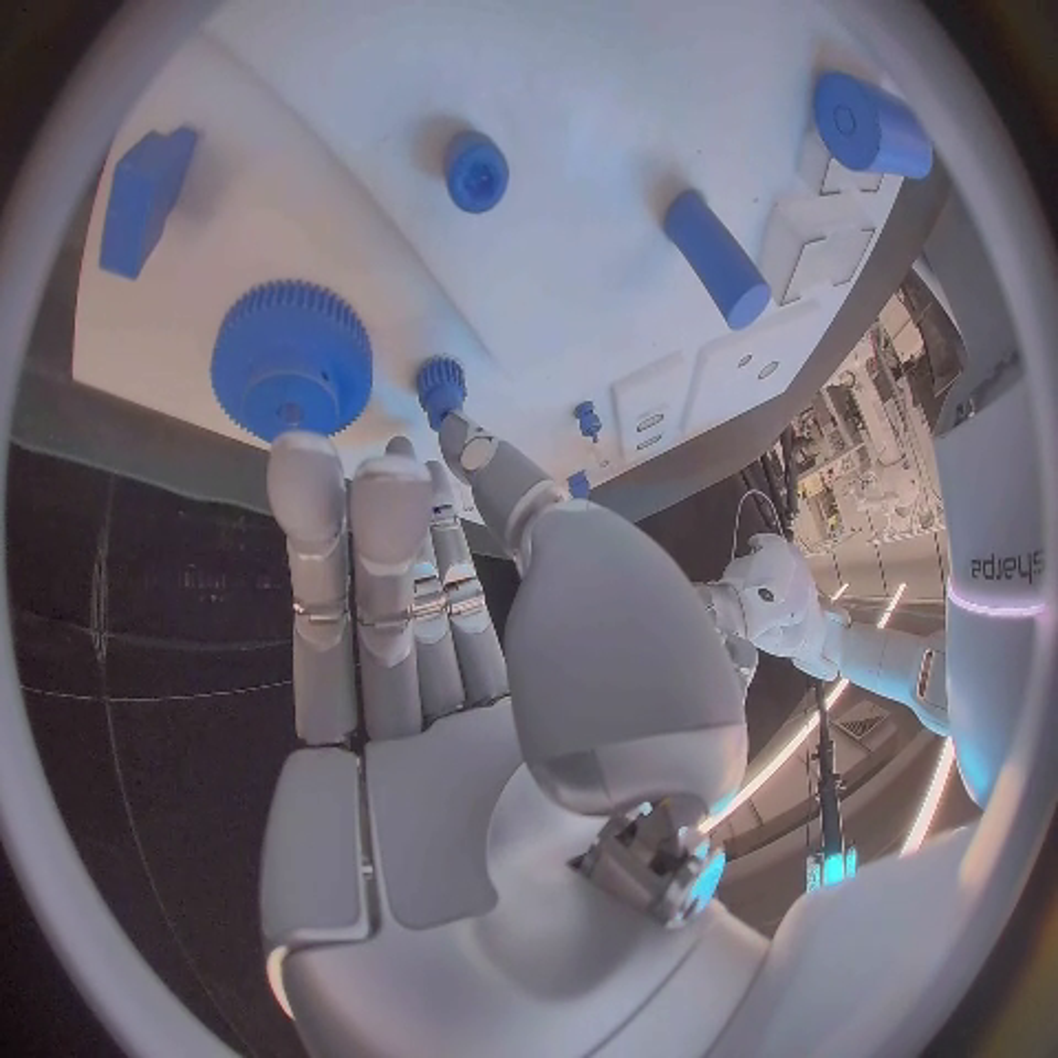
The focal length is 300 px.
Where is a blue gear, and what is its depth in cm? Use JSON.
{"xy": [441, 384], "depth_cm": 11.6}
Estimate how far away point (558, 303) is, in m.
0.099
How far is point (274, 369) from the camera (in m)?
0.067
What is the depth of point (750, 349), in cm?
16.0
